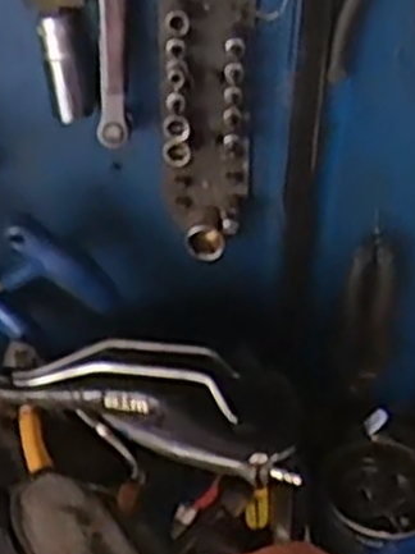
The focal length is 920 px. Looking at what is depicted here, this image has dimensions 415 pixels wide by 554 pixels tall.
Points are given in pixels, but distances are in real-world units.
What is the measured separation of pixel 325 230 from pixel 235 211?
0.268 ft

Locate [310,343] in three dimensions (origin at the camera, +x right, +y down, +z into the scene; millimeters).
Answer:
(93, 60, 820)

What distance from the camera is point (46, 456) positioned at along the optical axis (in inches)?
27.11

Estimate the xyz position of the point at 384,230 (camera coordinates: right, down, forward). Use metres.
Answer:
(0.150, -0.039, 0.773)

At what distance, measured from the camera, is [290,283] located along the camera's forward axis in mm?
798

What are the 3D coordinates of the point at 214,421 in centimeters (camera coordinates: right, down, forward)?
(0.5, 10.5, 66.2)

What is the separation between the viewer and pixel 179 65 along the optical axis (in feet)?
2.240

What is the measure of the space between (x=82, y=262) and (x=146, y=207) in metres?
0.081

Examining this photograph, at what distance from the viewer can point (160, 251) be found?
0.800 m

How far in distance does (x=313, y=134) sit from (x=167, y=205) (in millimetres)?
138

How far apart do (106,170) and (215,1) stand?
17.2 centimetres

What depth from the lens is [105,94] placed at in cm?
69.6

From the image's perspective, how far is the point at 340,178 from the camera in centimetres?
75.3

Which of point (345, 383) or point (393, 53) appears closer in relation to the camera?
point (393, 53)

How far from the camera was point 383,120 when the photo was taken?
0.727 m

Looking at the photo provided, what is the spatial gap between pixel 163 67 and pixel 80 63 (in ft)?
0.201

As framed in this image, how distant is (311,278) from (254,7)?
0.238 meters

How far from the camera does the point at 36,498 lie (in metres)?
0.670

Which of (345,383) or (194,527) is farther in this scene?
(345,383)

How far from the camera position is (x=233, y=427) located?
2.184 feet
